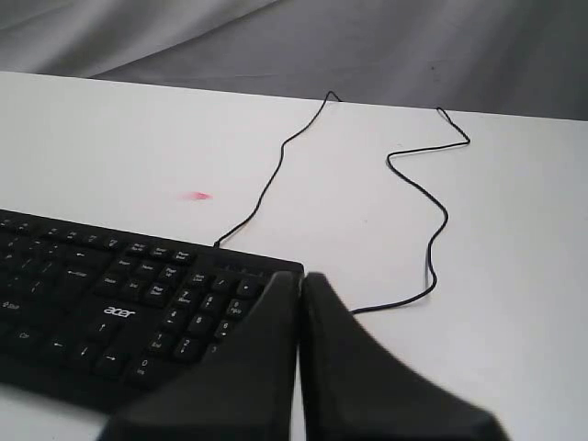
How far forward, along the gripper's axis, is the keyboard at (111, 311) from the tips of the jaws?
a. 7.6 cm
b. 11.3 cm
c. 16.9 cm
d. 5.0 cm
=> c
L/R offset to the keyboard from the tips?
a. 12.5 cm left
b. 12.5 cm right
=> a
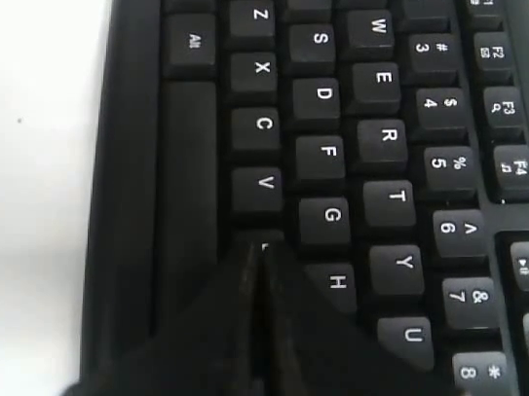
How far forward, along the gripper's axis, is the keyboard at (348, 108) from the tips of the jaws?
a. 3.0 cm
b. 4.6 cm
=> b
L/R offset to the keyboard from the tips?
a. 2.8 cm left
b. 2.8 cm right
=> b
